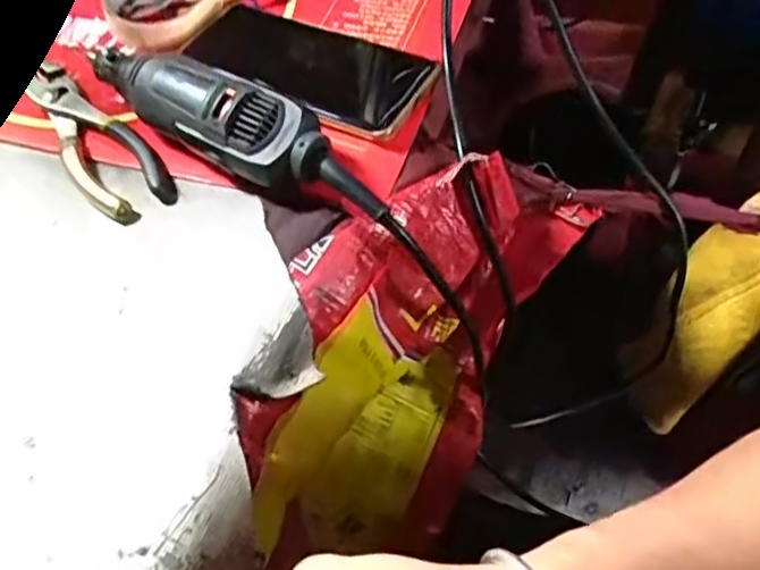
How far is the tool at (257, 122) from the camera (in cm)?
38.5
